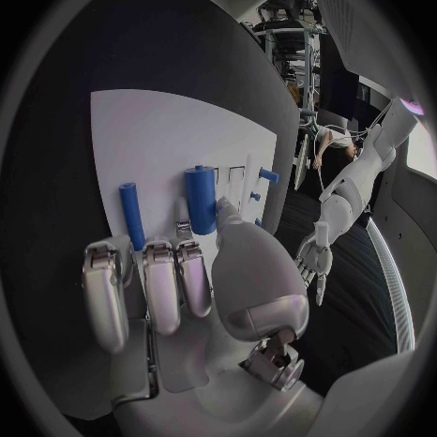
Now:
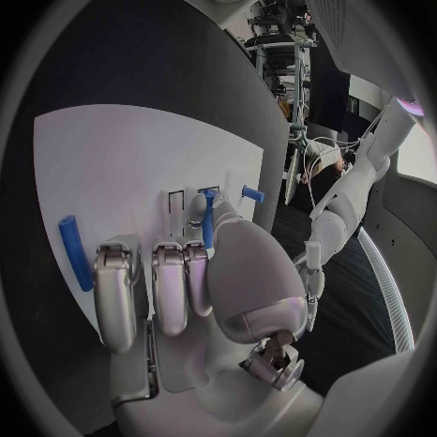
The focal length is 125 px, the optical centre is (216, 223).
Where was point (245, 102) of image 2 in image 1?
[262, 93]
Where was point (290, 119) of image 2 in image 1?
[300, 104]
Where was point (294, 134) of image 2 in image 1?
[305, 120]
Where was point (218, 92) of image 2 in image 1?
[242, 85]
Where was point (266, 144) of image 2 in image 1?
[279, 131]
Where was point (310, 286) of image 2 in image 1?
[319, 263]
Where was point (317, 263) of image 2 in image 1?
[325, 242]
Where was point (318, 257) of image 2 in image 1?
[326, 236]
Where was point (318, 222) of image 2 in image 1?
[326, 204]
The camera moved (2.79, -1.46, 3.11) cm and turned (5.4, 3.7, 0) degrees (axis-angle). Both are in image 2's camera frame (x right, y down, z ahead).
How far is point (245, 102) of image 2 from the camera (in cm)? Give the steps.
Same point in image 1: (262, 93)
Lens distortion: too large to triangulate
Depth ≈ 19.3 cm
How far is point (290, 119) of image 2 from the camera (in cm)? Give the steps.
Same point in image 1: (300, 104)
Lens distortion: too large to triangulate
Depth ≈ 123.1 cm
